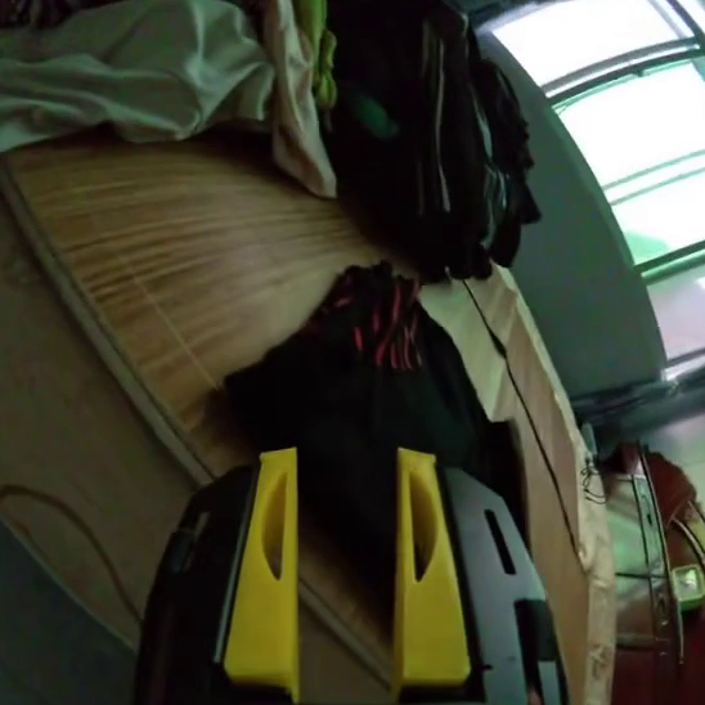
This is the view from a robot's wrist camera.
1. What's the range from the camera to pixel column 601, row 420?
A) 438.9 centimeters
B) 163.7 centimeters
C) 718.7 centimeters
D) 268.0 centimeters
D
2. From this vantage point, how far off is pixel column 176, row 481?
A) 11.3 centimeters
B) 20.6 centimeters
B
3. What's the distance to pixel column 328, row 408 from the camera position?
A) 28.6 centimeters
B) 53.9 centimeters
A
4. How do pixel column 319, row 295 and pixel column 539, row 193 compare, which is closer to the camera?
A) pixel column 319, row 295
B) pixel column 539, row 193
A
5. camera to pixel column 634, row 467 distance pls
A) 433.8 centimeters
B) 1984.8 centimeters
C) 202.8 centimeters
D) 927.9 centimeters
C
